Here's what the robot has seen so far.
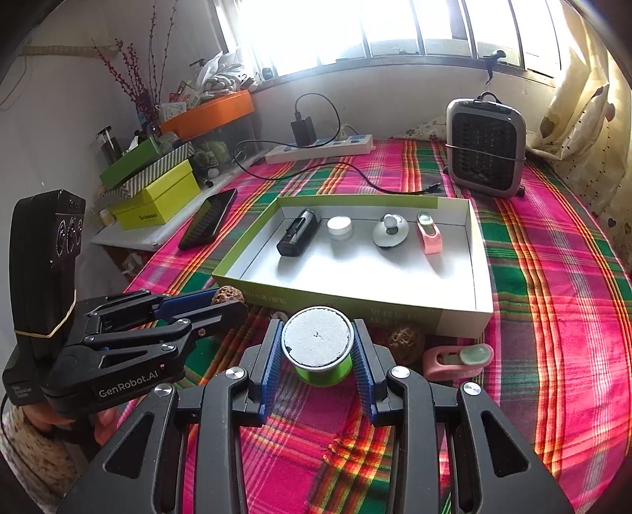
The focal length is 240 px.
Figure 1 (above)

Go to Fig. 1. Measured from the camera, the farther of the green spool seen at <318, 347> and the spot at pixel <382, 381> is the green spool seen at <318, 347>.
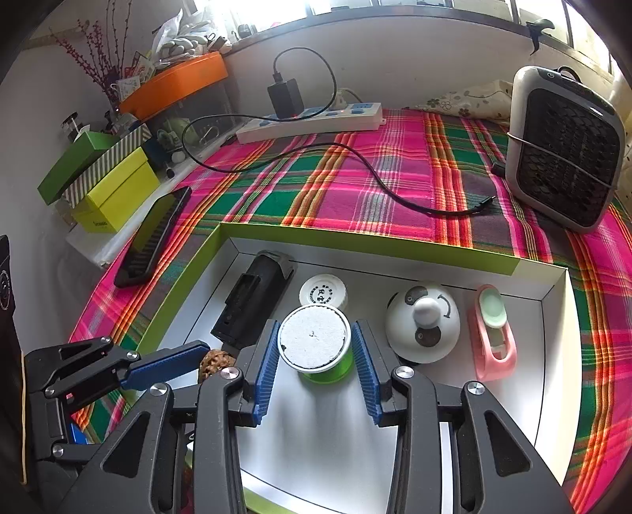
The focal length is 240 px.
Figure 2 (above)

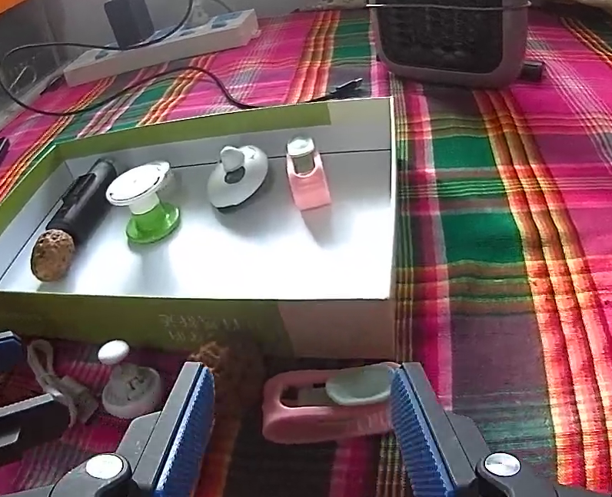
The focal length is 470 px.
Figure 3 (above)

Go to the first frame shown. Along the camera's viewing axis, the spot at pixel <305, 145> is 0.517m out.
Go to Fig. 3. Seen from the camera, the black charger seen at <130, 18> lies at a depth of 0.497m.
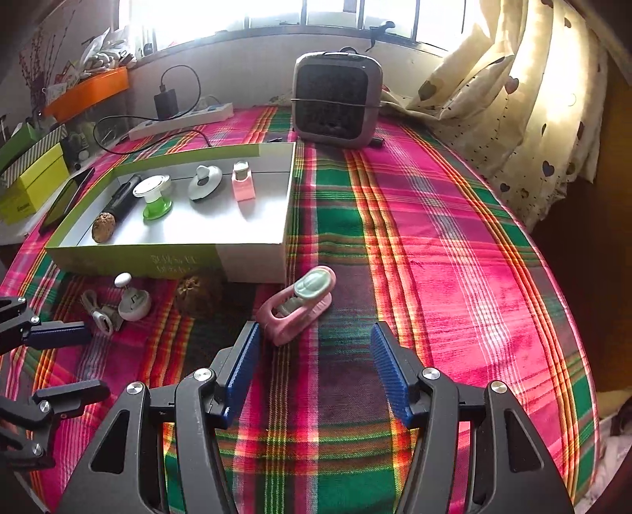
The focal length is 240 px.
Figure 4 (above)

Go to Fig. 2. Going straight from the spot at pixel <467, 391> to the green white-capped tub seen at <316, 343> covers 0.066m.
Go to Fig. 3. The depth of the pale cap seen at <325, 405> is 0.144m.
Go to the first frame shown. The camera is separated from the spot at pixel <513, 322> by 0.146m.
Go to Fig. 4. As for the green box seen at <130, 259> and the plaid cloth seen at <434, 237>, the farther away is the plaid cloth.
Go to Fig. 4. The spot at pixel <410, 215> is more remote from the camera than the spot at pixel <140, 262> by 0.075m.
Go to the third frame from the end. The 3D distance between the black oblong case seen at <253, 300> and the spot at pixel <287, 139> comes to 0.302m.
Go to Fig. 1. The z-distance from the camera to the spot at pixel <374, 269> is 0.227m.
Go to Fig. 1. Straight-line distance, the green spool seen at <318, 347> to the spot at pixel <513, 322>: 0.168m.
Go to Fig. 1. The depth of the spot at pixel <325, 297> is 0.174m.
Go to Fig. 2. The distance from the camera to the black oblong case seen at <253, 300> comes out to 0.140m.
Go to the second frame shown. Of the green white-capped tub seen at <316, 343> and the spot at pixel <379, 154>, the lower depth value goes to the green white-capped tub seen at <316, 343>.
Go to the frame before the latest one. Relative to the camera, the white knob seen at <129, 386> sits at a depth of 0.163m.
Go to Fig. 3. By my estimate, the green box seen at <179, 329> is 0.180m from the camera.
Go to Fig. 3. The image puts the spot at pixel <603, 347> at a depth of 0.155m.
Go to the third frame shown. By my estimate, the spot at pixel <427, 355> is 0.171m from the camera.
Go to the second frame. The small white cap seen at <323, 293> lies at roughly 0.133m from the camera.
